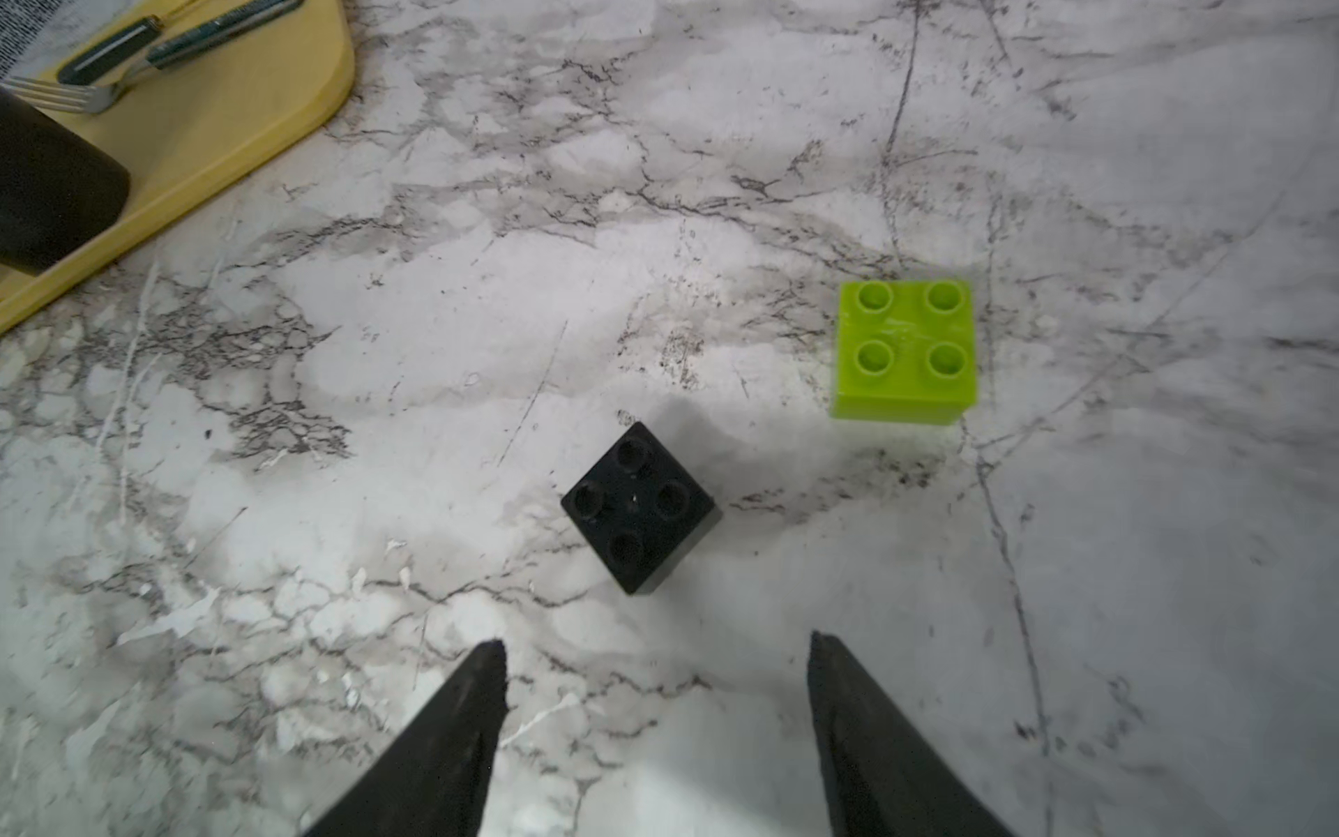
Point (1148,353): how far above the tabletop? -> 0 millimetres.
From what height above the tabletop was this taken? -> 140 millimetres.
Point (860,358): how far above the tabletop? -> 21 millimetres.
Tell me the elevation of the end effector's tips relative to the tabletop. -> 37 millimetres.
